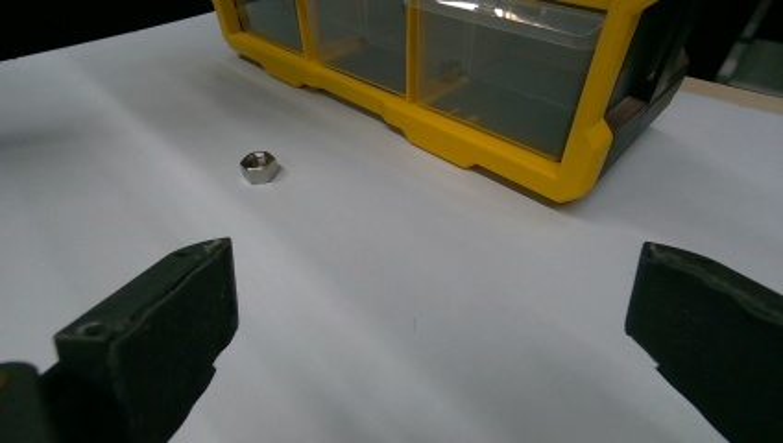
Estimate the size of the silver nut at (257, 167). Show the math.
Real span ≈ 2.2 cm
Edge pixels: (247, 179), (270, 155)
Apparent span = √((270 - 247)² + (179 - 155)²) = 33 px
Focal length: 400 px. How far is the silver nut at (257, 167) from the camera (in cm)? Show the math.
Distance = focal length × real span / apparent span = 400 × 2.2 / 33 = 26.7 cm
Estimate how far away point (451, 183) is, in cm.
26.1
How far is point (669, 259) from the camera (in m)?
0.077
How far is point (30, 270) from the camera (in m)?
0.219
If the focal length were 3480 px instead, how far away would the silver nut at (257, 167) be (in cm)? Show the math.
Distance = focal length × real span / apparent span = 3480 × 2.2 / 33 = 232.0 cm
